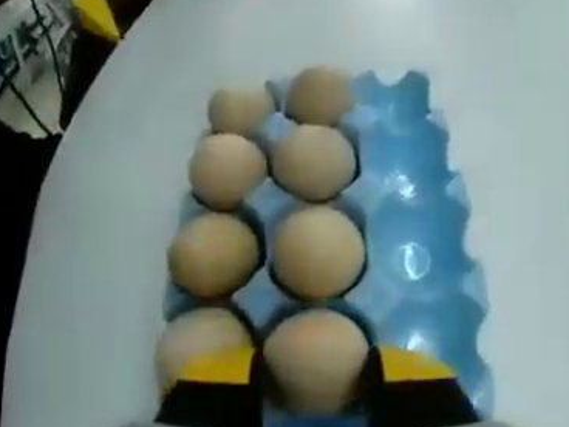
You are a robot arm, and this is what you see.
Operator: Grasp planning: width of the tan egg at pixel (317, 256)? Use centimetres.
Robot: 3.7 centimetres
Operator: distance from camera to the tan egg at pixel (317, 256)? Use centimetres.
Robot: 12.1 centimetres
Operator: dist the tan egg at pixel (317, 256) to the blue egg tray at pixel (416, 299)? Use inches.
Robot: 2.0 inches
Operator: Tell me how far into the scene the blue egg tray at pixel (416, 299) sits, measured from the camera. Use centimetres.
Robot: 13.3 centimetres
